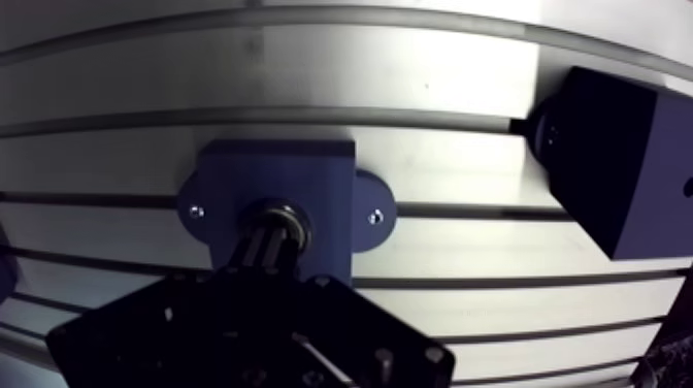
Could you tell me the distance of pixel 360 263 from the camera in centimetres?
22.7

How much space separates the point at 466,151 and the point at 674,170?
10.6 centimetres

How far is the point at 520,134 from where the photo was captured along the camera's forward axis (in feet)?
0.635

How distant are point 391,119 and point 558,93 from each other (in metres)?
0.091

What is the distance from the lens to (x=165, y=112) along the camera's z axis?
0.649 feet

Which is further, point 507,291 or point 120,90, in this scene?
point 507,291

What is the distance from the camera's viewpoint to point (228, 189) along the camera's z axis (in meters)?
0.181

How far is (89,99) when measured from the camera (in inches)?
7.31

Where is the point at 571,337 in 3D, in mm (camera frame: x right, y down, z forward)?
(177, 103, 256)

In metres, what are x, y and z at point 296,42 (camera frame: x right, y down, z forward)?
(-0.022, -0.076, 0.174)

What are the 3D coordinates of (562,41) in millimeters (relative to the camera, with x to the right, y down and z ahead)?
(117, -86, 173)

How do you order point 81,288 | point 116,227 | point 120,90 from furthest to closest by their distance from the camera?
point 81,288 > point 116,227 > point 120,90

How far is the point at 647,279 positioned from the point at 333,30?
28.2 centimetres

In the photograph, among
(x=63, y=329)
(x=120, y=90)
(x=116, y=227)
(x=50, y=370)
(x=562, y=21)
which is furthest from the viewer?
(x=50, y=370)

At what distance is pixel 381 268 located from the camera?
0.228 metres

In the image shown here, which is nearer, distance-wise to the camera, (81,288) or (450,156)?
(450,156)

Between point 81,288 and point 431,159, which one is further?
point 81,288

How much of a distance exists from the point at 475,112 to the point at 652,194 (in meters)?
0.095

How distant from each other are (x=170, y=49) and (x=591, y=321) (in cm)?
33.1

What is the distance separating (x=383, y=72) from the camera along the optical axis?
0.179 meters

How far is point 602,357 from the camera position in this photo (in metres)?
0.267

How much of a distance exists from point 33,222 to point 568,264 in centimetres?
37.5

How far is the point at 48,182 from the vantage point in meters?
0.210
